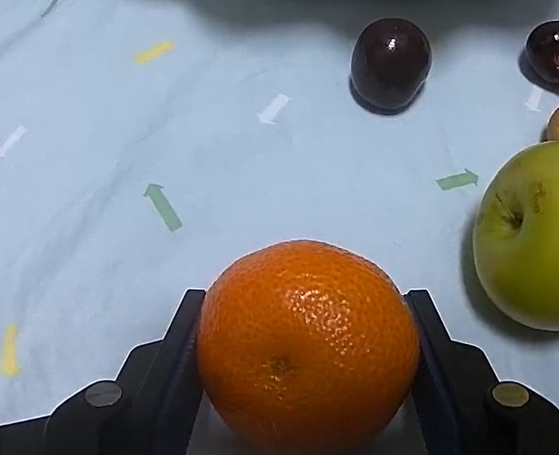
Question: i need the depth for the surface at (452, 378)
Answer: The depth is 8.1 centimetres.

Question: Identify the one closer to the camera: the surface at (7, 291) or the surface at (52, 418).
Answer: The surface at (52, 418), it seems.

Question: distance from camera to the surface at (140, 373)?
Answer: 8.6 centimetres from the camera.

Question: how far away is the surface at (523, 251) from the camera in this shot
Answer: The surface at (523, 251) sits about 10.1 centimetres away.

